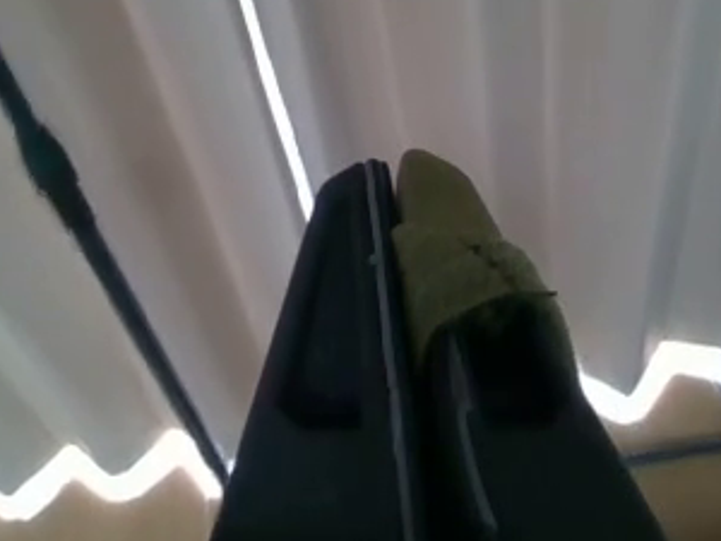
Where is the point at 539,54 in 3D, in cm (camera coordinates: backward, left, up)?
(-81.0, -18.3, 22.3)

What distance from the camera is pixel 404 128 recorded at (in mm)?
895

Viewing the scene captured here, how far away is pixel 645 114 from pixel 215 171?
489 mm

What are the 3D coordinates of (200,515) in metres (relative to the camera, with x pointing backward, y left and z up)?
(-1.306, 0.262, -0.399)

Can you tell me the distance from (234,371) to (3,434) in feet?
1.363

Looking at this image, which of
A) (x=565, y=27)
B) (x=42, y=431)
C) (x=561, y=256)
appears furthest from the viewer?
(x=42, y=431)

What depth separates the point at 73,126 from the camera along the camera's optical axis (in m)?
0.807

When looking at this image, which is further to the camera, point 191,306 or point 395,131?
point 191,306

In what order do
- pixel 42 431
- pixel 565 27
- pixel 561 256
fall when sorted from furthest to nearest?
pixel 42 431 > pixel 561 256 > pixel 565 27

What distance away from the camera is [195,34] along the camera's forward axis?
76.8 centimetres

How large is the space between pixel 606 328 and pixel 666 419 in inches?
8.36

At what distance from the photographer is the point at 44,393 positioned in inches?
48.50

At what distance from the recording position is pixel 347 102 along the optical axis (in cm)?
83.7

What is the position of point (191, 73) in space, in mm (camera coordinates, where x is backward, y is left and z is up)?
(-808, 177, 205)

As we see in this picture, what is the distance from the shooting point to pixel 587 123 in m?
0.888

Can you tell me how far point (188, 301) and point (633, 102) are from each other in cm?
61.4

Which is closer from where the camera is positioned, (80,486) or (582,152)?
(582,152)

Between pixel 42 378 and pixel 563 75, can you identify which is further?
pixel 42 378

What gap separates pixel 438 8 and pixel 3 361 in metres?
0.829

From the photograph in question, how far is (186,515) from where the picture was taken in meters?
1.320

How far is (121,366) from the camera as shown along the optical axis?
46.90 inches

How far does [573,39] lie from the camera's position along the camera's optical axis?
802mm

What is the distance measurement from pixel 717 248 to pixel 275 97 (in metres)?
0.652
